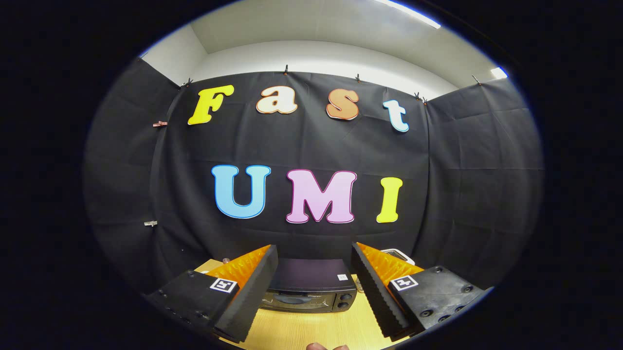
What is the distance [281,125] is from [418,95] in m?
1.12

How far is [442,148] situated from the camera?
31.14 inches

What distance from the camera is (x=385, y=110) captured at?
84.3 cm

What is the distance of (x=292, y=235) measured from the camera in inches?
29.33

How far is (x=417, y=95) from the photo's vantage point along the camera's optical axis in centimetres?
88.8

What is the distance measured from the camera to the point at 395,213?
2.693ft

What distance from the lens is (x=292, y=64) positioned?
2.626 ft

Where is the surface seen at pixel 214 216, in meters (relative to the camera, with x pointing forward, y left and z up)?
(0.697, 0.555, -0.248)

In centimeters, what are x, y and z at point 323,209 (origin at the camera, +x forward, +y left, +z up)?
(76.5, -3.9, -18.7)

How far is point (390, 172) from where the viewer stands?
0.83 meters

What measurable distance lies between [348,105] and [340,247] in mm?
920

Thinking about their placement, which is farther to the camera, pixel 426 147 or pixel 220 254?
pixel 426 147

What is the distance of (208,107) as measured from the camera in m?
0.70

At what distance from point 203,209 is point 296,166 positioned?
602 mm

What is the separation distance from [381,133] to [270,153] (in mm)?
634
